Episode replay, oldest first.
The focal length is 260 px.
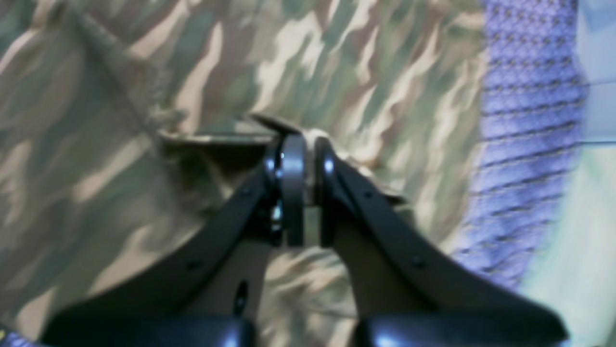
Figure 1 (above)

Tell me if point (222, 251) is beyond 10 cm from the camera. no
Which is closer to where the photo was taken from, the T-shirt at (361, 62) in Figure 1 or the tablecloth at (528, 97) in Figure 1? That would be the T-shirt.
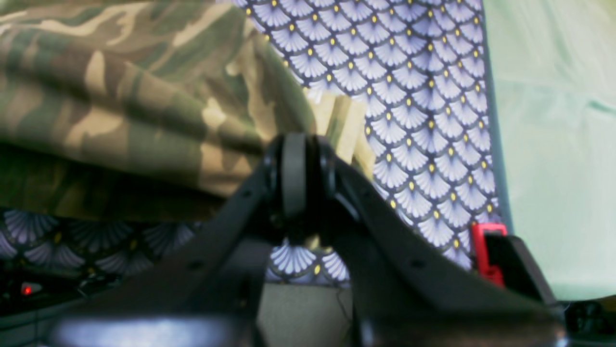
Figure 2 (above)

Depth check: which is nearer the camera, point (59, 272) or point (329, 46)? That would be point (59, 272).
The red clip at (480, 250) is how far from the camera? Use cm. Maybe 22.1 cm.
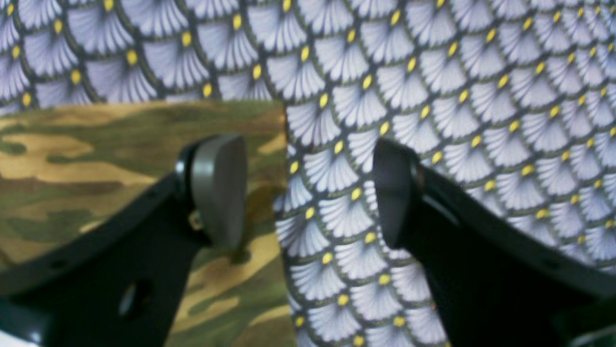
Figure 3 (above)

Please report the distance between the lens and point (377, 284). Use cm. Depth: 15.5 cm.
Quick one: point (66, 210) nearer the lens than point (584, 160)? yes
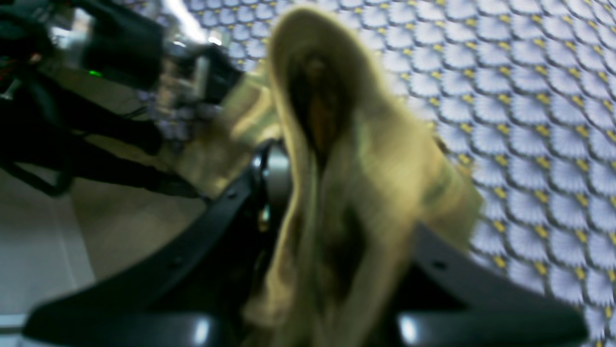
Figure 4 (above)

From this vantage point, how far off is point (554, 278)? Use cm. The camera is 19.6 cm from point (554, 278).
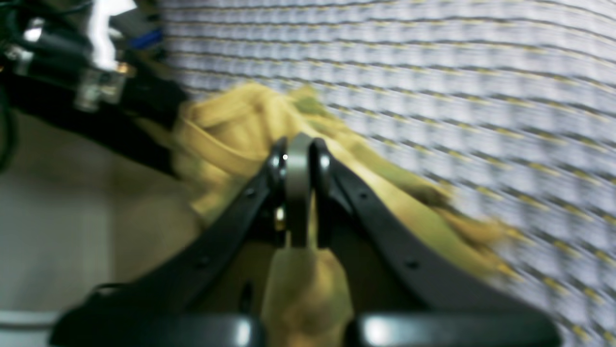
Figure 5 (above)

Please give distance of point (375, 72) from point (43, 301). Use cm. I get 140.8 cm.
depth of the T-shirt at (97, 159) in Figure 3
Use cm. Somewhere near 13.1 cm.
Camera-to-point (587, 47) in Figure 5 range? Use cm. About 20.1 cm.
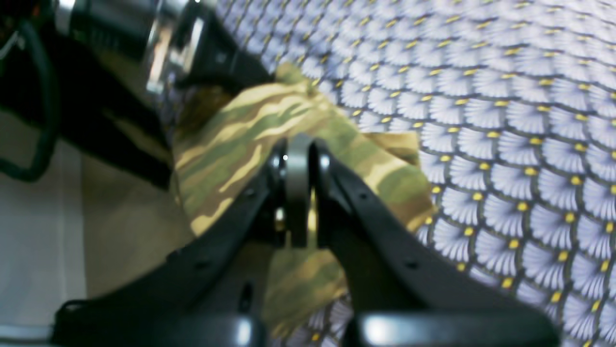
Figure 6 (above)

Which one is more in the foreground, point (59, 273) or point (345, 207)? Closer: point (345, 207)
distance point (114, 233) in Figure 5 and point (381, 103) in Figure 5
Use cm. 152.0 cm
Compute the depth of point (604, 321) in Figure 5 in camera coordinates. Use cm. It's about 16.0 cm away.
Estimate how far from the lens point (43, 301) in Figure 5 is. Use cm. 97.4 cm, roughly.
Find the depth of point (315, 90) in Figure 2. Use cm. 22.5 cm from the camera.
